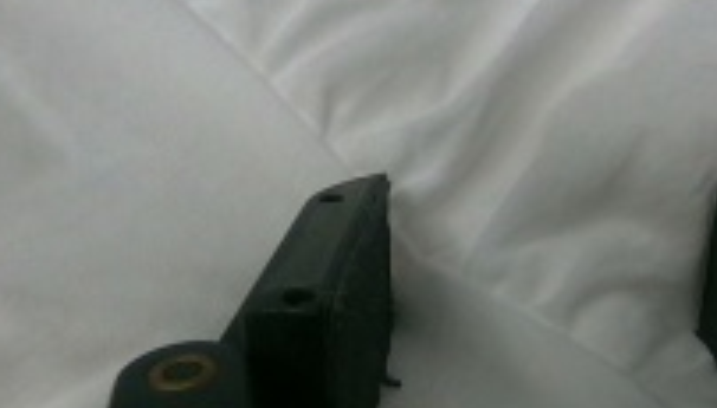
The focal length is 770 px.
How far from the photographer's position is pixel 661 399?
0.106 meters

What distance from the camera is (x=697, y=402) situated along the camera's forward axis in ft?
0.338

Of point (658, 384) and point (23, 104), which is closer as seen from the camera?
point (658, 384)

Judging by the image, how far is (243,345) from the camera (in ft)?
0.253

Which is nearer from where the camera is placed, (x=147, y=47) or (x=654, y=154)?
(x=654, y=154)

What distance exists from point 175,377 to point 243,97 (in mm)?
97

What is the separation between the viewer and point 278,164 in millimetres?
151

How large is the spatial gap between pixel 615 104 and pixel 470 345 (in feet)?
0.148

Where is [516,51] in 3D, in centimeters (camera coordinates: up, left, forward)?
(2.8, -2.9, 13.7)

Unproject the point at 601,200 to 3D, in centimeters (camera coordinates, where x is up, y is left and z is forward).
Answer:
(0.1, -3.9, 12.0)

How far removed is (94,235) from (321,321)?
0.308ft

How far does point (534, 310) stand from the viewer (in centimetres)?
11.8

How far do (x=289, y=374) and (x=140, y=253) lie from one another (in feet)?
0.268

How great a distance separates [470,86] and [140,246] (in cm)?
6.8

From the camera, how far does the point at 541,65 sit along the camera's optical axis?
5.25 inches

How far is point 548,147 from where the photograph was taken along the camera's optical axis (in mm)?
124

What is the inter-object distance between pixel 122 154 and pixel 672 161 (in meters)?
0.109

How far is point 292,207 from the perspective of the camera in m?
0.144

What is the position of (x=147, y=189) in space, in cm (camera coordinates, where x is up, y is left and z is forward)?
(0.3, 4.0, 15.8)

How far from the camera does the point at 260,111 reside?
0.160 m

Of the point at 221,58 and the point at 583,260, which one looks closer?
the point at 583,260
